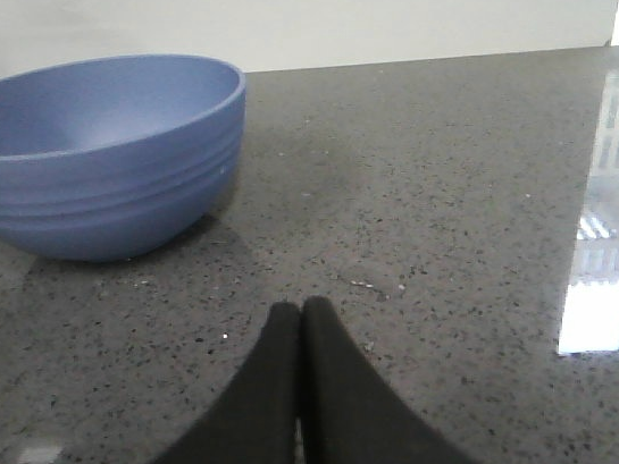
For the TCP to aim directly at the light blue ribbed bowl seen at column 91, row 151, the required in-plane correction is 3.0 inches to the left and 0.5 inches up.
To be level with the light blue ribbed bowl, the gripper must still advance 3.9 inches.
